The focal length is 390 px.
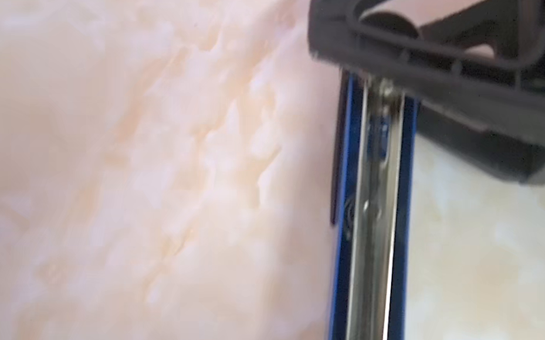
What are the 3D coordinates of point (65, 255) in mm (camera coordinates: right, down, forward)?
(-77, 32, 160)

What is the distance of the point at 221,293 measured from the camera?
0.149m

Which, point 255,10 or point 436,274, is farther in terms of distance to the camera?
point 255,10

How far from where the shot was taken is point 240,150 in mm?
169

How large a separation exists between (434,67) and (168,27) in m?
0.128

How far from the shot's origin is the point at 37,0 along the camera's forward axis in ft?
0.666

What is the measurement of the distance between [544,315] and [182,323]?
13.9cm

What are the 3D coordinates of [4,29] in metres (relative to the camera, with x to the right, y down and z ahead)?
(-0.110, -0.053, 0.199)

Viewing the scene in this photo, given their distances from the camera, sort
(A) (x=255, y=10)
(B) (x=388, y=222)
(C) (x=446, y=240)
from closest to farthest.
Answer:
1. (B) (x=388, y=222)
2. (C) (x=446, y=240)
3. (A) (x=255, y=10)

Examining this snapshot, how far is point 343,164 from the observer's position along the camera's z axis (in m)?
0.139

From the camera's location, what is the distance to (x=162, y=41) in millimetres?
191

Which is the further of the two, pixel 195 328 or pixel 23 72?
pixel 23 72

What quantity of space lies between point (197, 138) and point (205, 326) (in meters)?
0.071

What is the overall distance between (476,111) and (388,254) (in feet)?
0.158

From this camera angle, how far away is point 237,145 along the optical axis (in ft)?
0.558

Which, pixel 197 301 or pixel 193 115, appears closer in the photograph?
pixel 197 301

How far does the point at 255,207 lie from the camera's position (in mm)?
160

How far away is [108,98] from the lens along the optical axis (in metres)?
0.183

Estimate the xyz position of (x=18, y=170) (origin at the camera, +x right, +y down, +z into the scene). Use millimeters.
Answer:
(-98, 3, 175)

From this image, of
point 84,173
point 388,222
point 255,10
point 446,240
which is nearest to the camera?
point 388,222

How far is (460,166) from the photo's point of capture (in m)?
0.157

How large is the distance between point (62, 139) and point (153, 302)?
0.074 m

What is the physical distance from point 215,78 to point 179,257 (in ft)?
0.238
